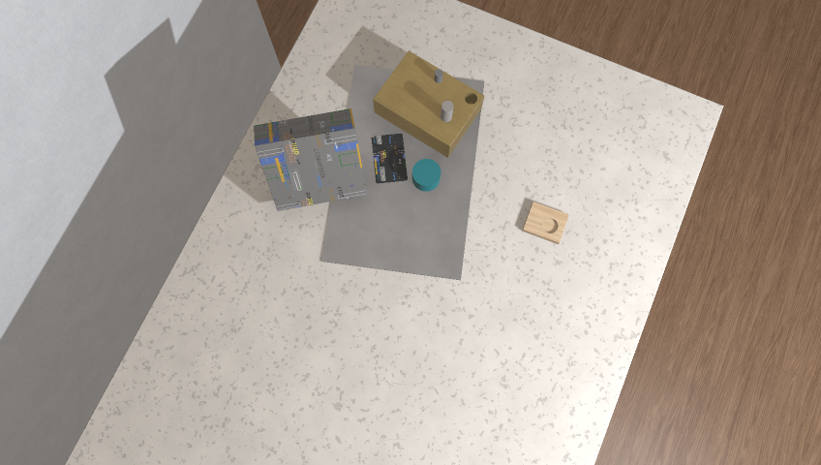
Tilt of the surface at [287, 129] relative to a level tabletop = 24 degrees
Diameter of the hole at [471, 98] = 2.1 cm
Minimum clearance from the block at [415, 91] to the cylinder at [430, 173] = 2.7 cm
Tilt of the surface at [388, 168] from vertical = 90 degrees
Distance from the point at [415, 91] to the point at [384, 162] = 12.9 cm
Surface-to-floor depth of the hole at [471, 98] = 3.5 cm
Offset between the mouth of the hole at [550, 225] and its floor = 0.5 cm
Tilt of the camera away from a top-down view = 15 degrees
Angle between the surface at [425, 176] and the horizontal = 0 degrees
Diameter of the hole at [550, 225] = 2.6 cm
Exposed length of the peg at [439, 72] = 2.3 cm
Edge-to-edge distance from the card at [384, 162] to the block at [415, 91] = 0.7 cm
